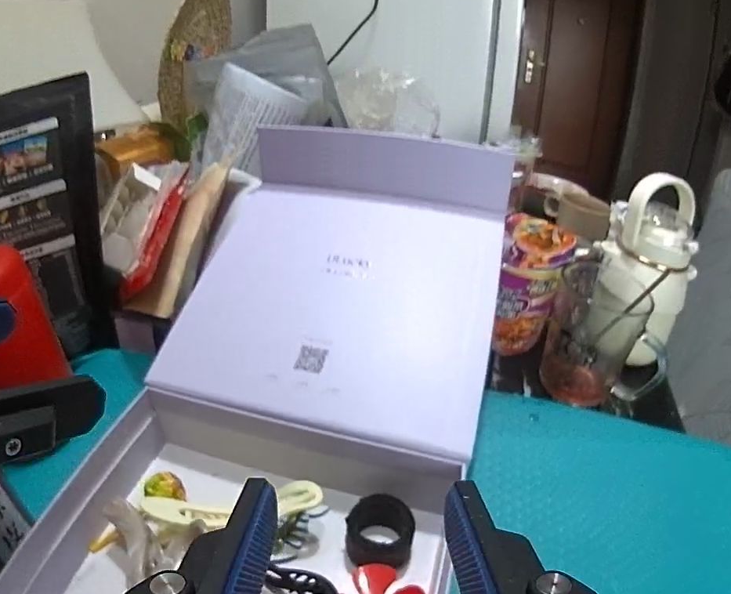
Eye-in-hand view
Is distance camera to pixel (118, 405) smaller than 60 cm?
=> Yep
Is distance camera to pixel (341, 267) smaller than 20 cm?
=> Nope
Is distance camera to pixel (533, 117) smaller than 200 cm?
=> Nope
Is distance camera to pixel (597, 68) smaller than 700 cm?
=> Yep
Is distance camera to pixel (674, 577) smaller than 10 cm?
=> Nope
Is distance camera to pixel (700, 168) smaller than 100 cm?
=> Nope
